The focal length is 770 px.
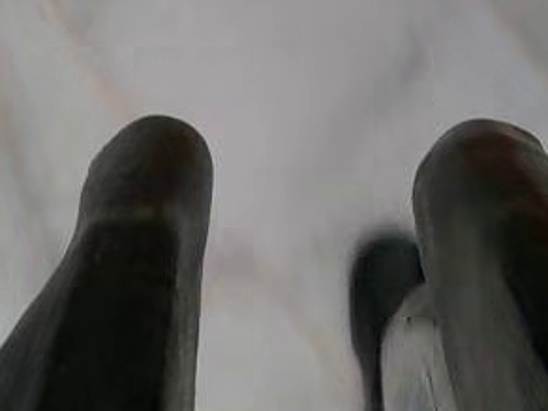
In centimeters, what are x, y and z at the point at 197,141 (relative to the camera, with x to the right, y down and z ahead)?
(-1.0, -0.9, 10.5)

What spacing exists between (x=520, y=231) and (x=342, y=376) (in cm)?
59.3

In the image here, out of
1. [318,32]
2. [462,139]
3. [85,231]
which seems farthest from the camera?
[318,32]

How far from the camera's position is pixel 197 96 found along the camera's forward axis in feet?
2.131

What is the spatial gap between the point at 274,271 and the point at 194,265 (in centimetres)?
56.2

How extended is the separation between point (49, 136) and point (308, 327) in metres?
0.275

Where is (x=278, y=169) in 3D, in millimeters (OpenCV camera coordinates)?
(4, -30, 649)

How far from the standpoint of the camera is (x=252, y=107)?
0.648 meters

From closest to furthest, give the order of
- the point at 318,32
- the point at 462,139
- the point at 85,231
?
the point at 85,231
the point at 462,139
the point at 318,32

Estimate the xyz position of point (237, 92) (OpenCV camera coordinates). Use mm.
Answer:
(-31, -96, 648)

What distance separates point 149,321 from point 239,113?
1.935ft

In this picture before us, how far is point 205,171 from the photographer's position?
10.2 centimetres

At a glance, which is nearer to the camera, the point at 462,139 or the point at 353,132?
the point at 462,139

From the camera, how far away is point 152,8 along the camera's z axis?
64.8 cm

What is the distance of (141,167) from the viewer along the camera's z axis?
0.089m

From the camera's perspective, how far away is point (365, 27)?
25.30 inches

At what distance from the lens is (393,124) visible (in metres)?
0.645

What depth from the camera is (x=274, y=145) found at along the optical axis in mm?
649

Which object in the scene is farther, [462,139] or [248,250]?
[248,250]

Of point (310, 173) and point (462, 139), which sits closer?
point (462, 139)

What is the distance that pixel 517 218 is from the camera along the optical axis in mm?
79

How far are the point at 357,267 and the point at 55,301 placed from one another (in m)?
0.584
